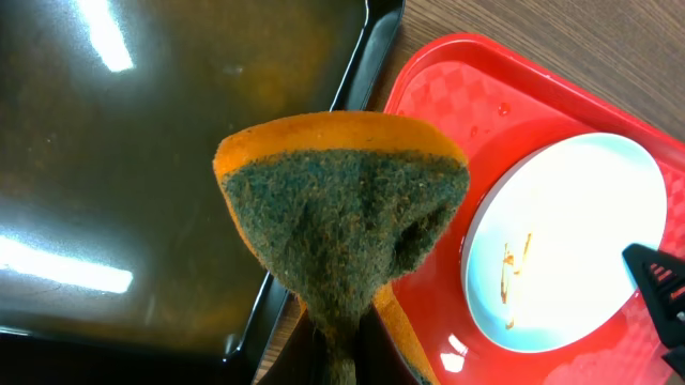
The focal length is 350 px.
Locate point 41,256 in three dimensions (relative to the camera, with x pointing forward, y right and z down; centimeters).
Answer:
(19.7, -17.3, 3.6)

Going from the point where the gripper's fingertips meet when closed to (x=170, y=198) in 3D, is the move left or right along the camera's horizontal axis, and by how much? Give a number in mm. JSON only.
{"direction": "left", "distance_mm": 101}

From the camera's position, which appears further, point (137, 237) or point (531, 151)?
point (531, 151)

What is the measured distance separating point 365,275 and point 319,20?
0.549ft

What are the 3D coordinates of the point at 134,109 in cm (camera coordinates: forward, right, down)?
(18.7, -11.4, -4.6)

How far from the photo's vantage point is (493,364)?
315mm

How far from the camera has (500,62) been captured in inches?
8.71

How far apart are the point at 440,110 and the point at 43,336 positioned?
287 mm

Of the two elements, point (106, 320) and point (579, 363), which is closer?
point (106, 320)

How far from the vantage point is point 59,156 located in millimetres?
185

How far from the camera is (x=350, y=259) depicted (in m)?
0.076

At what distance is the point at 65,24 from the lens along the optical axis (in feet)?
0.556

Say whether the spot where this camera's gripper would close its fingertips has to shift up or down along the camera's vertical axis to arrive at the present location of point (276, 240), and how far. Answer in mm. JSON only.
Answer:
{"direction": "up", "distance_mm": 24}

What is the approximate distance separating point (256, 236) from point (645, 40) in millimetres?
331

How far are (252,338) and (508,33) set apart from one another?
269mm

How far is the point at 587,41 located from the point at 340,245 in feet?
0.899

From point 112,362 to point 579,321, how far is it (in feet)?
1.224

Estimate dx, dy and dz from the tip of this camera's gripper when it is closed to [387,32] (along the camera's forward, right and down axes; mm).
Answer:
(83, 24, -117)

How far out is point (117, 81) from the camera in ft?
0.596

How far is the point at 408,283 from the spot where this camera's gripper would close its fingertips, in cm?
18.1

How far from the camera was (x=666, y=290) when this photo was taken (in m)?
0.280

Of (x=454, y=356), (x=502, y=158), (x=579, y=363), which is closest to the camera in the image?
(x=502, y=158)

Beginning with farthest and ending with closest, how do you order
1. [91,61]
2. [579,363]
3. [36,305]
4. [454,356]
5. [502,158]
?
[579,363], [454,356], [502,158], [36,305], [91,61]

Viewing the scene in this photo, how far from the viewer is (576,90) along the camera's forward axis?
0.237 meters

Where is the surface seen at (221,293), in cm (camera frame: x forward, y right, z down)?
(23.0, -8.1, 6.6)

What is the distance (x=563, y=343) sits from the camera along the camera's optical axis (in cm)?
31.0
